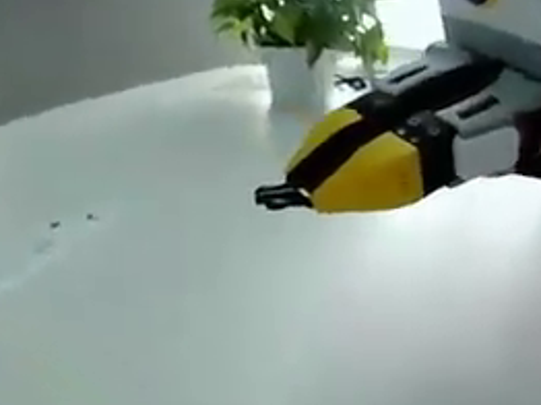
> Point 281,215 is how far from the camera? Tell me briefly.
Looks like 40.5 cm.
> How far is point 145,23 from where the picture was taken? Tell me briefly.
241.1 cm, roughly.
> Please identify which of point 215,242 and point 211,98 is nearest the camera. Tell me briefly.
Point 215,242.
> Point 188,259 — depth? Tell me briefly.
32.7 cm or so.
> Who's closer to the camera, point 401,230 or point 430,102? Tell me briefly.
Point 430,102, it seems.
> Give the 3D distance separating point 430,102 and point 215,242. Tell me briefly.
roughly 20.9 cm
